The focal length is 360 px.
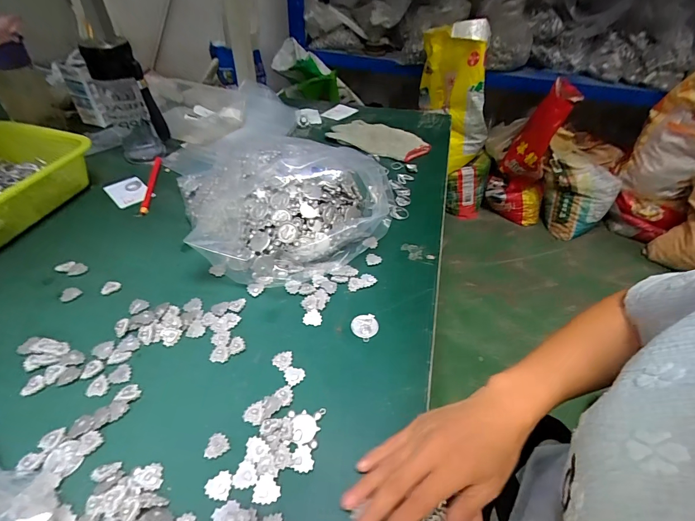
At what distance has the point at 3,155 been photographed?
0.593m

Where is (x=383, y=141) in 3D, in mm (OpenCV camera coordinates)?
(71, -232, 701)

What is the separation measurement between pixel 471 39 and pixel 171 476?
154.5 centimetres

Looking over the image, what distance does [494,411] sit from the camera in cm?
29.6

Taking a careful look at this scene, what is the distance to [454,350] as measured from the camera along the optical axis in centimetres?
122.2

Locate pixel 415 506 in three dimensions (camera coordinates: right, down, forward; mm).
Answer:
(49, 176, 257)

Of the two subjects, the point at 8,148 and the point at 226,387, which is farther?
the point at 8,148

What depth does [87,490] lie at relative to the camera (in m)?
0.281

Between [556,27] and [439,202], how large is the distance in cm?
144.6

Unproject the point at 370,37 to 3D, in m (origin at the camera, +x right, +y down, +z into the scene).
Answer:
(0.126, -1.198, 1.937)

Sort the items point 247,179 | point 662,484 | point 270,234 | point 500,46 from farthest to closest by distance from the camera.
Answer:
point 500,46 > point 247,179 > point 270,234 > point 662,484

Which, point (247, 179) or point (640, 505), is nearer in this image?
point (640, 505)

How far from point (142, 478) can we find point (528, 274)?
1.570 metres

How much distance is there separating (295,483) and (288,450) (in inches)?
1.02

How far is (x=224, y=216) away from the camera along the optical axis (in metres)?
0.482

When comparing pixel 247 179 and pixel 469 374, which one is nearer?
pixel 247 179

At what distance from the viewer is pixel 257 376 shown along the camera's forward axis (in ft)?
1.163

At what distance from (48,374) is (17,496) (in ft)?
0.360

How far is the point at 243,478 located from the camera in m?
0.288

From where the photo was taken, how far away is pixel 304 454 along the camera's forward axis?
0.302 meters

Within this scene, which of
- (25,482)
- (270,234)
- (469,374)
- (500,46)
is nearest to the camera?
(25,482)

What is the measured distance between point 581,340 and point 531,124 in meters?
1.441

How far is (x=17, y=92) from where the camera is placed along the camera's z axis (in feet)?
2.095
